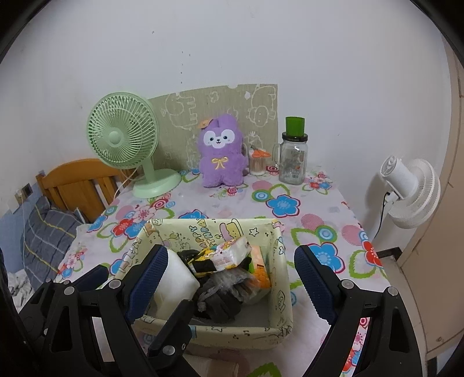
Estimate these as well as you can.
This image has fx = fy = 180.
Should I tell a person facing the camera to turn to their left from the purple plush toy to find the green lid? yes
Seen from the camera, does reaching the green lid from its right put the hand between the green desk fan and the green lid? no
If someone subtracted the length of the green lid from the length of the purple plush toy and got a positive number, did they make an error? no
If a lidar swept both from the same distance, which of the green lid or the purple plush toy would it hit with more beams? the purple plush toy
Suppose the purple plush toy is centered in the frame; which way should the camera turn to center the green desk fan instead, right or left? left
